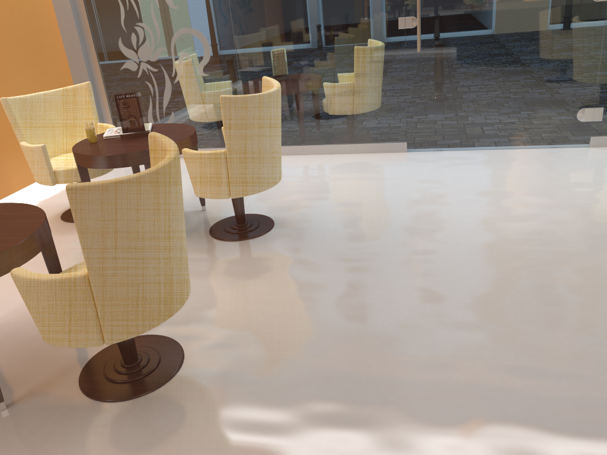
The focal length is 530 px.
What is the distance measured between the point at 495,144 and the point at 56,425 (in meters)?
4.32

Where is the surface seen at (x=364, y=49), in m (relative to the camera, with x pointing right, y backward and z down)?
(0.57, -4.90, -1.66)

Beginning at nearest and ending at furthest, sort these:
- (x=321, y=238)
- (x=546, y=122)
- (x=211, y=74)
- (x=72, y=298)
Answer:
(x=72, y=298) → (x=321, y=238) → (x=546, y=122) → (x=211, y=74)

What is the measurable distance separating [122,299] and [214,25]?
387cm

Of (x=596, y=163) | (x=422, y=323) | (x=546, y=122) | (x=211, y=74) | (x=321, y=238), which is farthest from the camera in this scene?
(x=211, y=74)

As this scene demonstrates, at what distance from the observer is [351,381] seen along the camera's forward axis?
7.30ft

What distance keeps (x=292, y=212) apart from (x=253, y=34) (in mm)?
2079

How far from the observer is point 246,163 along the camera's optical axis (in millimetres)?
3321

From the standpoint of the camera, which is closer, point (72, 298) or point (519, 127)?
point (72, 298)

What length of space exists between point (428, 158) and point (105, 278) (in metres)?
3.70

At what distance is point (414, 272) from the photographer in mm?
3021

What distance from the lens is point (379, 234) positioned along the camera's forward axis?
139 inches

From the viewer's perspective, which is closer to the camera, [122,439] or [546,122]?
[122,439]

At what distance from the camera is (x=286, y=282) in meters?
3.04

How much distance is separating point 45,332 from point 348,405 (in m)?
1.21

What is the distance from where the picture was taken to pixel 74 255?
144 inches

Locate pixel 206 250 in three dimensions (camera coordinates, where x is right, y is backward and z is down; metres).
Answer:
(-0.65, -3.54, 0.16)

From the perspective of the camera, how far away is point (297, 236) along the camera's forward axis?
362 centimetres

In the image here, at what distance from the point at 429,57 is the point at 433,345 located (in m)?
3.24

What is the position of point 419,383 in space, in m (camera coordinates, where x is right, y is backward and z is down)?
(0.48, -2.18, 0.64)

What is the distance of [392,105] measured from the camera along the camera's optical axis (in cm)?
505

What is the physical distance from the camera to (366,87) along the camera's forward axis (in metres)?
5.04
